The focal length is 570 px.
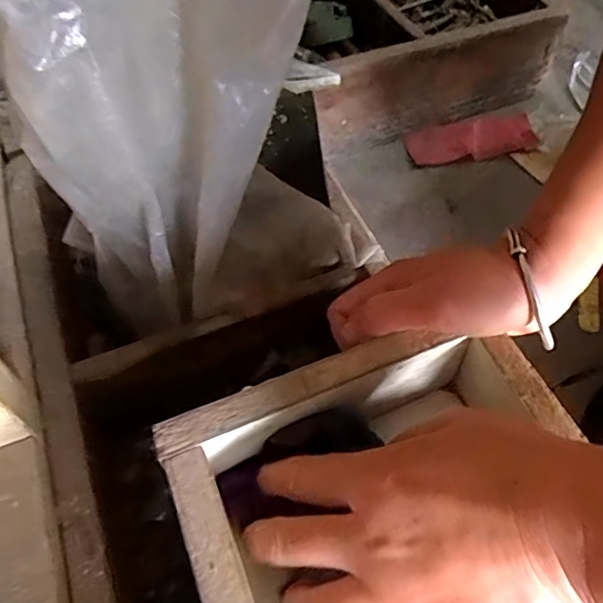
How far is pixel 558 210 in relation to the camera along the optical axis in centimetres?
27.0

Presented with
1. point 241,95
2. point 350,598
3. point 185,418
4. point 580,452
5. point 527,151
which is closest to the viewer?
point 580,452

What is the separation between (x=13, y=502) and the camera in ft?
0.997

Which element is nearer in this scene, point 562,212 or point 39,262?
point 562,212

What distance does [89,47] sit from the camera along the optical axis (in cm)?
24.7

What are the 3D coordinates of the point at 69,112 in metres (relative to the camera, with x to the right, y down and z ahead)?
(-0.103, -0.085, 0.259)

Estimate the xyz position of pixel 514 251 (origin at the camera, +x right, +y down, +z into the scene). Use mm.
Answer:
(105, -25, 271)

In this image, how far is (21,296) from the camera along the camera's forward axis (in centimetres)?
38.4

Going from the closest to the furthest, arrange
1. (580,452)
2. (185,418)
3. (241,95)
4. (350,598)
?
(580,452) < (350,598) < (185,418) < (241,95)

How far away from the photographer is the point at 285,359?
17.38 inches

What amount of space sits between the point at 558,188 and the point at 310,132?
25.1cm

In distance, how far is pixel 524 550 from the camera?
0.195m

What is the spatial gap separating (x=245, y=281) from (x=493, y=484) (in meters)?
0.233

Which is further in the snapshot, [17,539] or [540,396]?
[17,539]

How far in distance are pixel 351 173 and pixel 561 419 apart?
41.6cm

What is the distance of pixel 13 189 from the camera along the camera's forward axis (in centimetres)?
44.0

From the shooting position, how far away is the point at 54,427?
34.1cm

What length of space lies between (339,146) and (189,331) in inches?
12.80

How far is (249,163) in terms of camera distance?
32.6 cm

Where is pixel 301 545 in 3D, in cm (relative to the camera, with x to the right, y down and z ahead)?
(0.1, 9.3, 23.0)

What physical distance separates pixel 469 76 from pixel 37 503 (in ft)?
1.884

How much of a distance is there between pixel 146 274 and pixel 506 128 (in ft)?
1.547

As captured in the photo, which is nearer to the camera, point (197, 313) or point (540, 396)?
point (540, 396)
